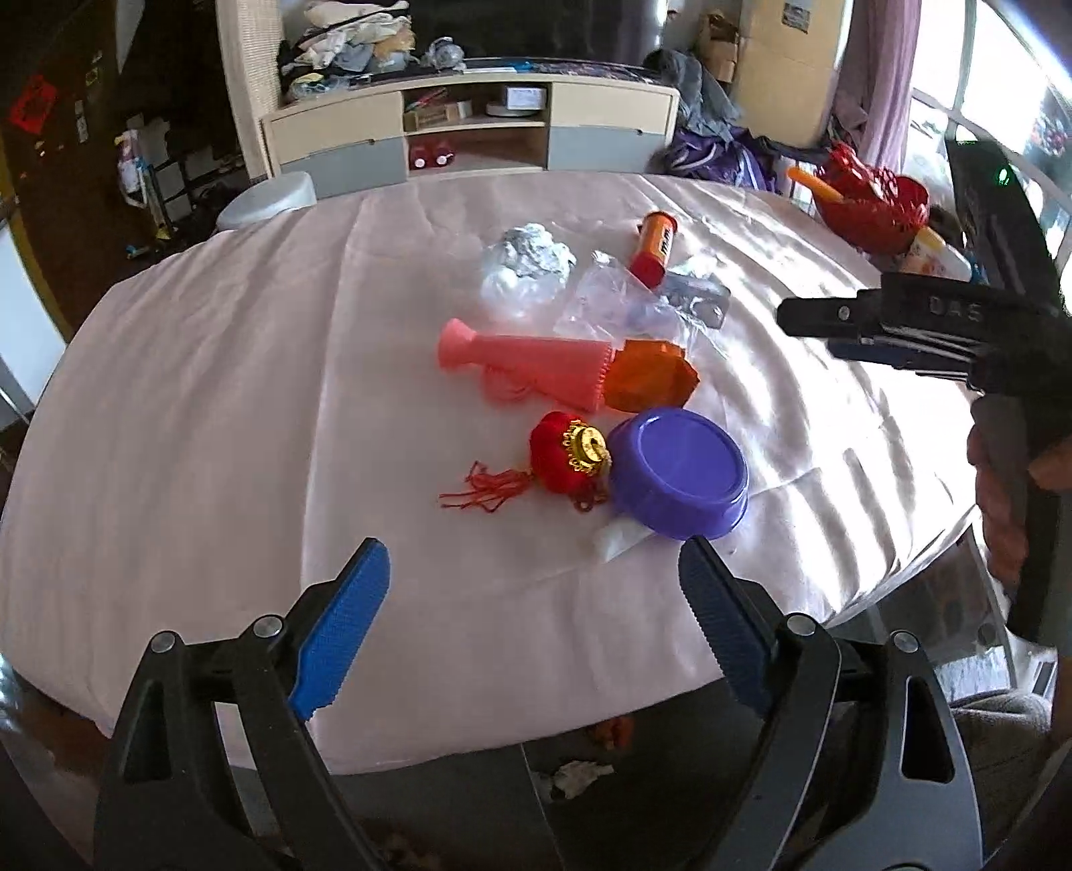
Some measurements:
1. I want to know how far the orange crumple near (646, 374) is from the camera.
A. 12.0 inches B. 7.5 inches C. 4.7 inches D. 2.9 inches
B.
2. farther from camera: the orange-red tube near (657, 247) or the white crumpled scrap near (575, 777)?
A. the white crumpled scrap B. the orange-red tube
A.
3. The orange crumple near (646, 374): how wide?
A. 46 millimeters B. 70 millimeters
A.
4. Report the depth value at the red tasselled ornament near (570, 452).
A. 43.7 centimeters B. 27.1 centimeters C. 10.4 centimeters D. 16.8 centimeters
D.
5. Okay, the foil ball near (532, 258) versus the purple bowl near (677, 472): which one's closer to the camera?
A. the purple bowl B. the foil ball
A.
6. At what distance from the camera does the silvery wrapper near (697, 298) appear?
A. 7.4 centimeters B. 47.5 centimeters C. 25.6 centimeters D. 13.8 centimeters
C.
